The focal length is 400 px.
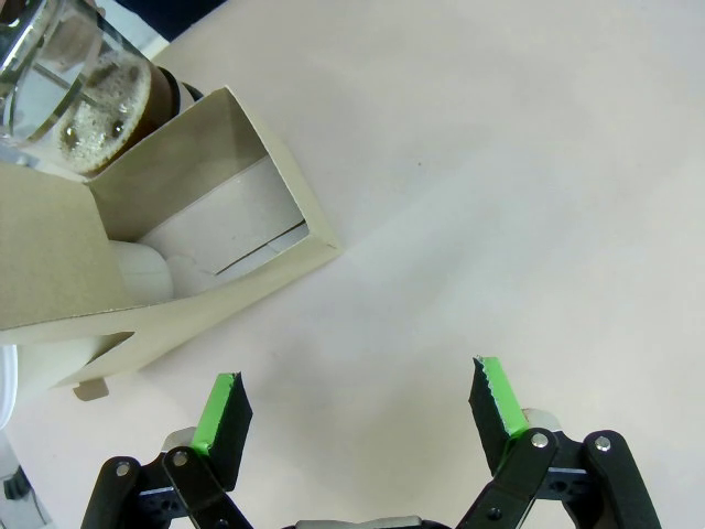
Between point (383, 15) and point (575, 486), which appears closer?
point (575, 486)

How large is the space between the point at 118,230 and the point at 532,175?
27.2 centimetres

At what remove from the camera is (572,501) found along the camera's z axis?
8.4 centimetres

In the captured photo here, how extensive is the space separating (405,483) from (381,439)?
35 mm

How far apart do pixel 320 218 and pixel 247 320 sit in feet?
0.273

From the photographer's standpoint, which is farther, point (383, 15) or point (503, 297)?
point (383, 15)

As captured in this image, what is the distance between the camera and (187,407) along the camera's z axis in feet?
0.829

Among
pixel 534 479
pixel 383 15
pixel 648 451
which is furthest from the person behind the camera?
pixel 383 15

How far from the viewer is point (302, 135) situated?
25.6 centimetres

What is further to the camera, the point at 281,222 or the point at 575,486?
the point at 281,222

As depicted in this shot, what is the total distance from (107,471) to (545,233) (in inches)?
9.77

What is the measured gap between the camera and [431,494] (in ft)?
0.740

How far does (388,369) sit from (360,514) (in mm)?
102

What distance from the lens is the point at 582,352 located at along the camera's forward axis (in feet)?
0.719

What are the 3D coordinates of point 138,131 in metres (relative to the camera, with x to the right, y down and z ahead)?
(-0.110, -0.071, 0.177)

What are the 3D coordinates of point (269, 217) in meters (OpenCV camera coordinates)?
(-0.054, -0.034, 0.254)

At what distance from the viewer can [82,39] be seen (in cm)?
12.7

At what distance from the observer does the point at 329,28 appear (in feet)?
0.855

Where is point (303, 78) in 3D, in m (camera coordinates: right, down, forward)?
(-0.034, -0.136, 0.260)

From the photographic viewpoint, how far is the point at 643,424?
207 mm

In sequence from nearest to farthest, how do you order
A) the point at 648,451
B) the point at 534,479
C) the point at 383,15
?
the point at 534,479 → the point at 648,451 → the point at 383,15

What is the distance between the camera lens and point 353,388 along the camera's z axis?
238 millimetres

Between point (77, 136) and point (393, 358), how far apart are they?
21.4 centimetres
